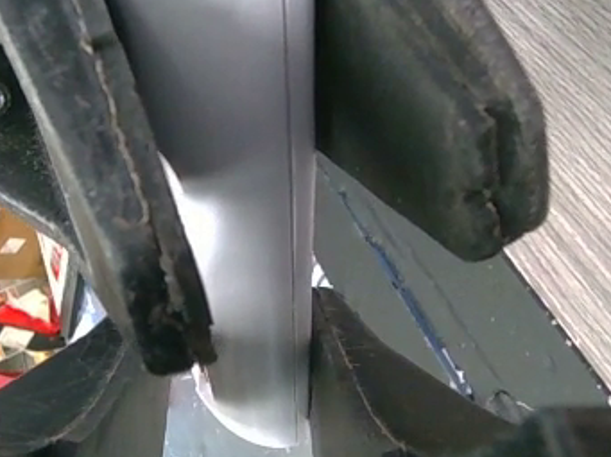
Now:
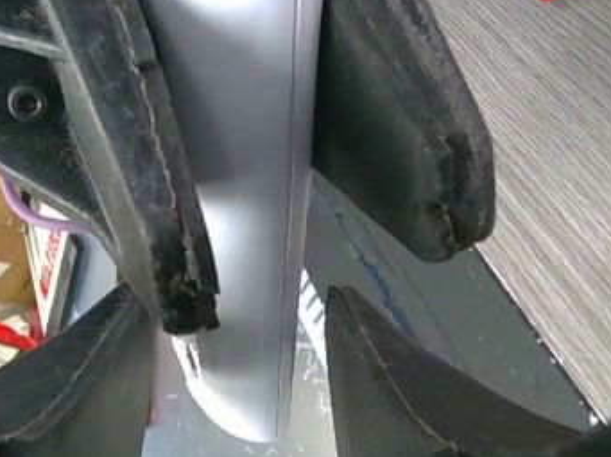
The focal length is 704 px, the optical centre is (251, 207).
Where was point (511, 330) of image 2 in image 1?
[524, 311]
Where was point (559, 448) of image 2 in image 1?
on the gripper
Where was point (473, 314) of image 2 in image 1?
[485, 295]
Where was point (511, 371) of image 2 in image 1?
[525, 354]
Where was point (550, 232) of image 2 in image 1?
[562, 209]
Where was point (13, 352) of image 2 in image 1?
[29, 335]
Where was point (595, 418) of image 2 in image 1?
out of view
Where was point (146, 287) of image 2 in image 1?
on the gripper
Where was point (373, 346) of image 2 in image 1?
on the gripper
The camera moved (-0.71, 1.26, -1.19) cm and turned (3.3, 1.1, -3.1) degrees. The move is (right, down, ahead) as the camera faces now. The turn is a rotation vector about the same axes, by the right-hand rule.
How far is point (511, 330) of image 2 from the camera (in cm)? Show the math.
In image 1: (524, 311)
Lens distortion: small
With the camera's turn undone = (524, 311) rotated by (-3.3, -1.1, 3.1) degrees = (504, 366)
Parallax in y = 366 − 330 = 36 px
Pixels from centre = 366 − 207 = 159 px
Depth = (focal length × move down − pixels from centre × move ahead) / parallax = (704 × 1.26 − 159 × (-1.19)) / 36 = (887.04 − (-189.21)) / 36 = 1076.25 / 36 = 29.9 cm
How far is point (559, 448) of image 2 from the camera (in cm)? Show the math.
In image 1: it moves with the camera, so can't triangulate
Estimated depth ≈ 4.3 cm
